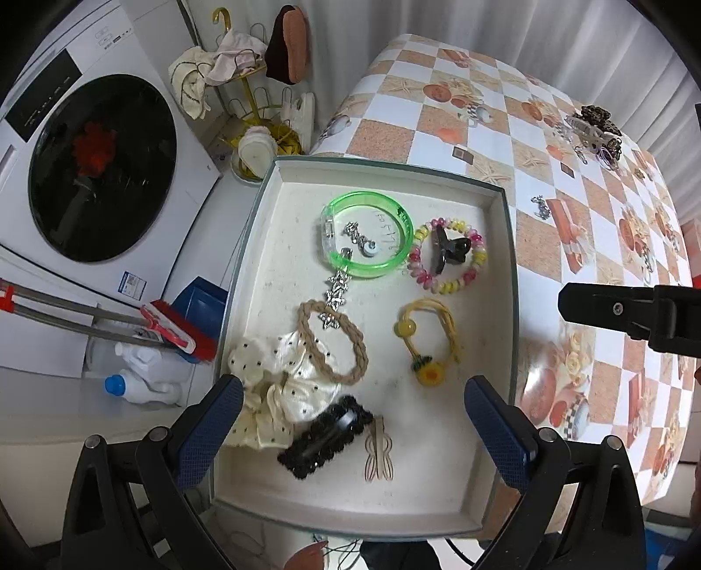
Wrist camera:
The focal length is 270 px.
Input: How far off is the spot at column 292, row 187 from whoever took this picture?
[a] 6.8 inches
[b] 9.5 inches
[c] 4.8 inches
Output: b
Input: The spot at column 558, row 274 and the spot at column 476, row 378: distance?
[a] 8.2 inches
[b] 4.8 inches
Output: a
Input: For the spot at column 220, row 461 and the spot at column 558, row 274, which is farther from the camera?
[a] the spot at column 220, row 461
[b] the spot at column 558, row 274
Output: b
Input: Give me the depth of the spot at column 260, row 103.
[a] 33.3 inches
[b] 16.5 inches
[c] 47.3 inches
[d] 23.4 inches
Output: a
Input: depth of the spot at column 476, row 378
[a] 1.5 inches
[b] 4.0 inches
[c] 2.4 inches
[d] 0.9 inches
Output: b
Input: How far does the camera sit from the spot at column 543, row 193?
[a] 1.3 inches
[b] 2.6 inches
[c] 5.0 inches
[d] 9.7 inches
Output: d
